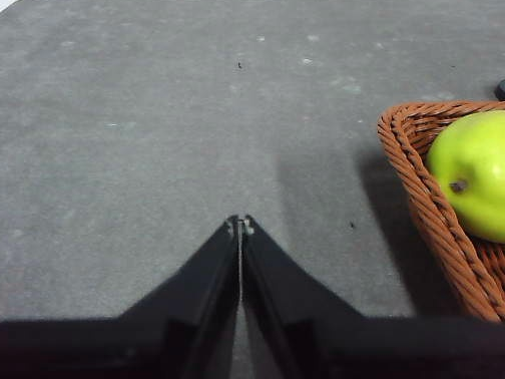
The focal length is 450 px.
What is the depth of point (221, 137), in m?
0.384
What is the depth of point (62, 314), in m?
0.242
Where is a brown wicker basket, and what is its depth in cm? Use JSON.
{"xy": [480, 281], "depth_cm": 18.9}
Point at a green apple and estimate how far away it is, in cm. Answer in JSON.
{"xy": [489, 160], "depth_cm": 23.1}
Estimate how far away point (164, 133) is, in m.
0.389
